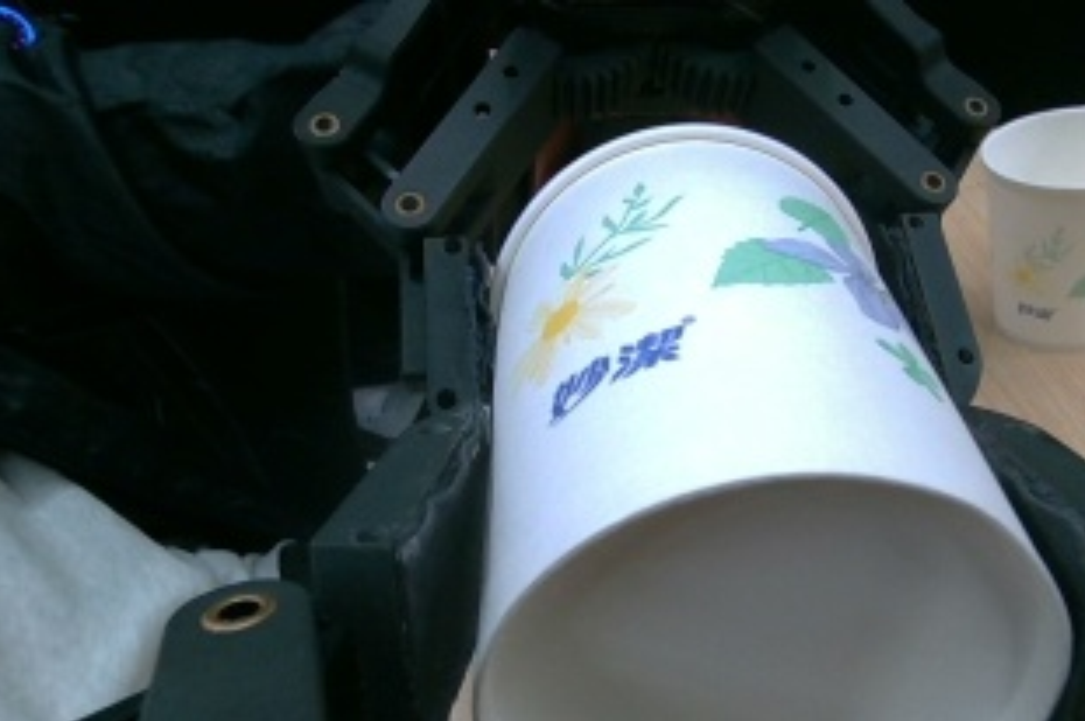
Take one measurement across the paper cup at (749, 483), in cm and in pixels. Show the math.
True span ≈ 4.6 cm
Edge pixels: (495, 483), (995, 483)
Span in pixels = 995 - 495 = 500 px
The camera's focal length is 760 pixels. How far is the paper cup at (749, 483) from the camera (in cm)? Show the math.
Distance = focal length * true span / span in pixels = 760 * 4.6 / 500 = 7.0 cm
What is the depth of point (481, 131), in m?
0.138
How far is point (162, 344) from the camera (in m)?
0.393
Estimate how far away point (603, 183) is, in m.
0.097
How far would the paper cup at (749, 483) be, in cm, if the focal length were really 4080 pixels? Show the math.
Distance = focal length * true span / span in pixels = 4080 * 4.6 / 500 = 37.5 cm
